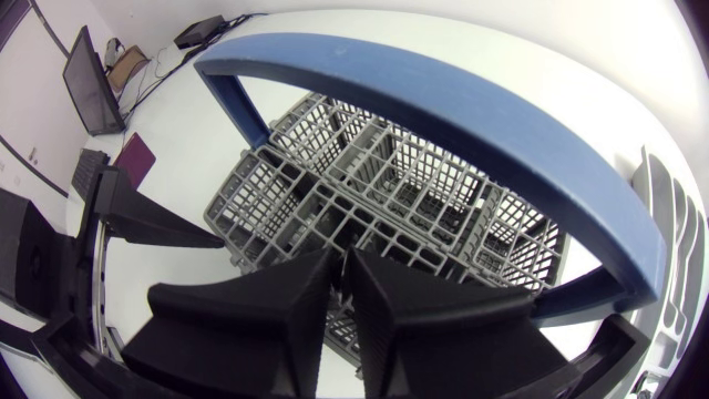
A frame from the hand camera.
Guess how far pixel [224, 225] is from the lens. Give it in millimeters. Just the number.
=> 160
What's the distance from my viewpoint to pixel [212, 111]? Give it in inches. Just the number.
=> 17.2
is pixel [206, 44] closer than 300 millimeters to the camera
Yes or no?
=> no
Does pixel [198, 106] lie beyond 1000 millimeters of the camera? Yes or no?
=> no
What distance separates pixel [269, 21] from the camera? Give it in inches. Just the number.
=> 23.9
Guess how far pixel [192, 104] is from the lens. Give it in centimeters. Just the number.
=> 47.8
